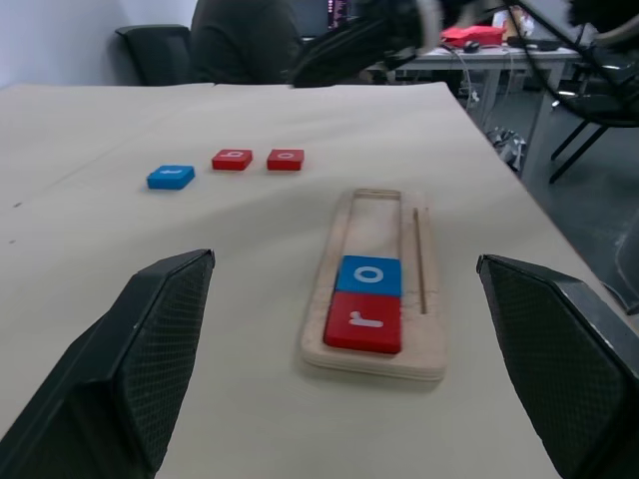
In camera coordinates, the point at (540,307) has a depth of 7.6 centimeters.
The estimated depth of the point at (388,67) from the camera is 25.6 centimeters.
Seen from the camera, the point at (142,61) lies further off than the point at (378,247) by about 85.9 centimeters.
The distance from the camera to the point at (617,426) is 5.8 centimeters.
